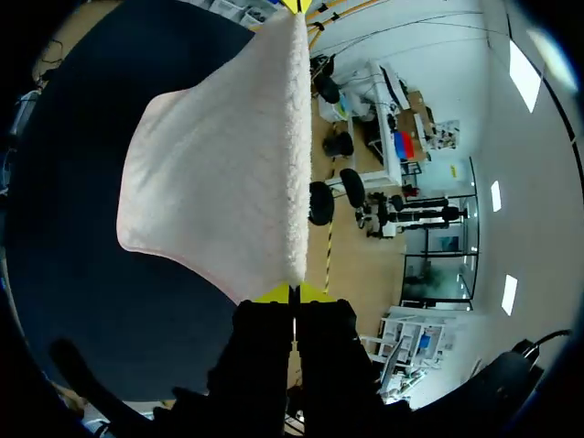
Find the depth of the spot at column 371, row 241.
257.0 cm.

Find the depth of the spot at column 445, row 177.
313.5 cm.

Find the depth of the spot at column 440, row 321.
223.8 cm.

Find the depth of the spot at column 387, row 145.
138.3 cm.

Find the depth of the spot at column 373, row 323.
272.6 cm.

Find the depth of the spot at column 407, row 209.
230.3 cm.

